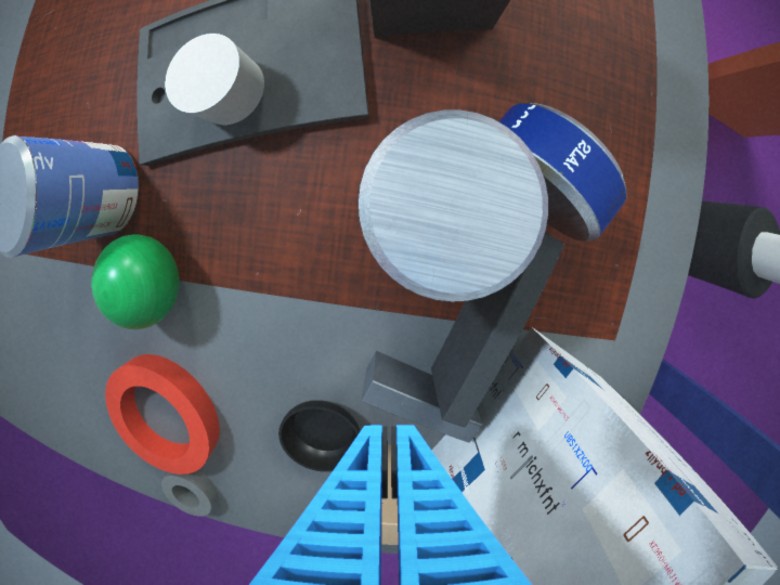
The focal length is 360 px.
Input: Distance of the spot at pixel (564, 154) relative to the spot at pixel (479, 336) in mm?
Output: 106
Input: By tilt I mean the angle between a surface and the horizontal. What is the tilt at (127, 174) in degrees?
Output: 90
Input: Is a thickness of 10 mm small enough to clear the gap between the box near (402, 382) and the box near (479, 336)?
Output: No.
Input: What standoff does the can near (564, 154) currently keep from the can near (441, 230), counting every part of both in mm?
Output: 9
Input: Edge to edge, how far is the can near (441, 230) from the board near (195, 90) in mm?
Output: 35
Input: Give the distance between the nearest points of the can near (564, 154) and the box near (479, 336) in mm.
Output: 14
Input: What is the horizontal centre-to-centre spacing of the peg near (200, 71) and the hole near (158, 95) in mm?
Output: 62
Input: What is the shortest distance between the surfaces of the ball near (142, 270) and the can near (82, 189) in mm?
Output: 16
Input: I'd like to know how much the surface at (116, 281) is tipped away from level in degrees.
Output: 22
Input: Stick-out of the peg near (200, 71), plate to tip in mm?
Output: 43
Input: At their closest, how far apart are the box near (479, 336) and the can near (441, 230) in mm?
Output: 20
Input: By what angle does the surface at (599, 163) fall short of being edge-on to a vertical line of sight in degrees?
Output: 87
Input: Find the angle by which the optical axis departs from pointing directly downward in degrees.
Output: 15
